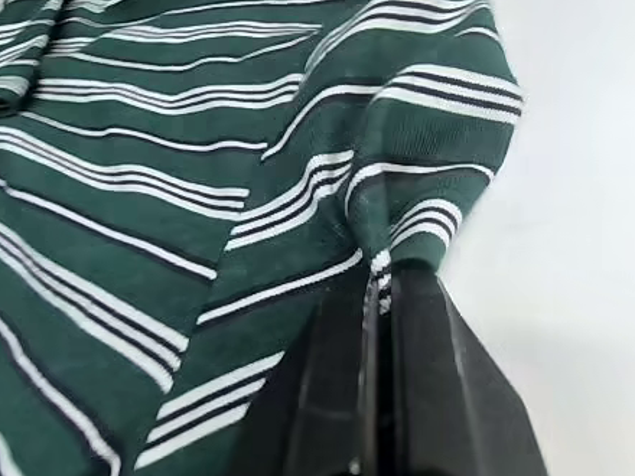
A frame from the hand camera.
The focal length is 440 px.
Input: Between point (371, 266) and point (5, 20), which is at greater depth? Answer in a sentence.
Output: From the camera's viewpoint, the farther of point (371, 266) and point (5, 20) is point (5, 20).
Input: What's the range from the camera to point (577, 194)? A rough figure will do. Answer in a sentence.
Output: The scene depth at point (577, 194) is 105mm.
Input: Compute the depth of point (142, 221) in camera coordinates. A rough figure will do. Answer in a sentence.
Output: Along the camera's viewing axis, point (142, 221) is 169mm out.
